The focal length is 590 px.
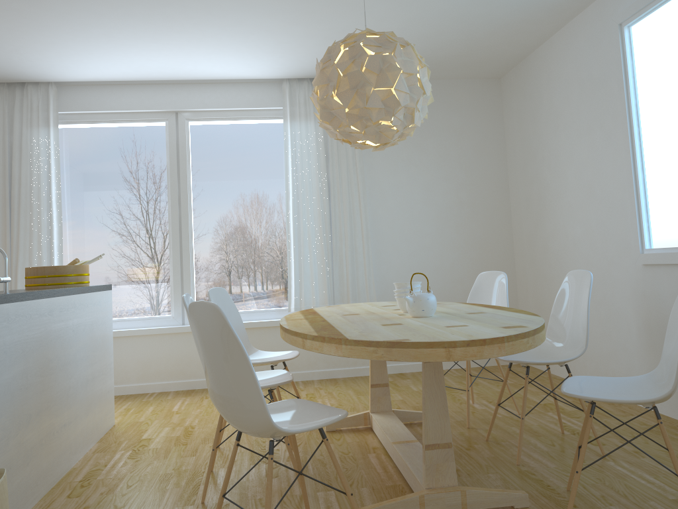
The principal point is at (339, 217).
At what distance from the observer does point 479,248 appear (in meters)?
5.48

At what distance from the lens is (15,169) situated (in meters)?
4.96

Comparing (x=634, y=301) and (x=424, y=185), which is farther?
(x=424, y=185)

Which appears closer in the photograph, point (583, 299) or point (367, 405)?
point (583, 299)

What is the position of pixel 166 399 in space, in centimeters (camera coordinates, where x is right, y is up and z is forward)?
(-139, -146, 471)

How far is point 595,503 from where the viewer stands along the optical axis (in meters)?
2.32

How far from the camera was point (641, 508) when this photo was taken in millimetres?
2251

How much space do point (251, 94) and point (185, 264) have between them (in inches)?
64.9

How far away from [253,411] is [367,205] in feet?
11.8

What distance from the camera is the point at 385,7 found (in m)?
3.95

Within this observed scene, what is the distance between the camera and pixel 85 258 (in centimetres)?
514

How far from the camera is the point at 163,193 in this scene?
5.27 meters

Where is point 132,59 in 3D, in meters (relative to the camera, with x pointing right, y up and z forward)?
(-1.63, 1.25, 4.64)

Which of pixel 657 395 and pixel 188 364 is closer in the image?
pixel 657 395

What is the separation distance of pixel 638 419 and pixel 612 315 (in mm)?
753

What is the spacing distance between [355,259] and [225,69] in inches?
78.7

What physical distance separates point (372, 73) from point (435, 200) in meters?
2.80

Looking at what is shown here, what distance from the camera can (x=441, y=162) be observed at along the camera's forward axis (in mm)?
5506

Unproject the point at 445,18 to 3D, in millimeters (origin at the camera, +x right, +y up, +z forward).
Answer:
(762, 1418, 4173)

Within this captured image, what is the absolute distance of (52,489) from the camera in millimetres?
2809

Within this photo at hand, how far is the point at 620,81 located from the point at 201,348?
3102 mm

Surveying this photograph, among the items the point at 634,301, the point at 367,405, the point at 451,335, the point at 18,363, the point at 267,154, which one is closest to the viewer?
the point at 451,335

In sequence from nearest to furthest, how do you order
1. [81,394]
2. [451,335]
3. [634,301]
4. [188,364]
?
[451,335]
[81,394]
[634,301]
[188,364]
